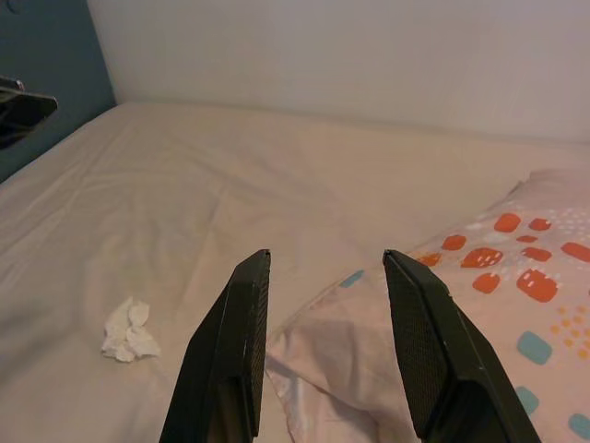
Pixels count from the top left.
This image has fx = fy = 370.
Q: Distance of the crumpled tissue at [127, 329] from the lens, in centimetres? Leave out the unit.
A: 44.6
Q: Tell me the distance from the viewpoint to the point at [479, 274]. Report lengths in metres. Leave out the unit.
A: 0.380
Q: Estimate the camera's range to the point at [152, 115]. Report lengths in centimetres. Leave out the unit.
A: 89.8
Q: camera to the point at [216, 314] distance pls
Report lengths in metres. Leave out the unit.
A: 0.082
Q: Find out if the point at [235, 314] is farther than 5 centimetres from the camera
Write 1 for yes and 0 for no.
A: 1
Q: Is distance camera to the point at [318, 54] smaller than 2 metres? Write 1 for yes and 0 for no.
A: 1
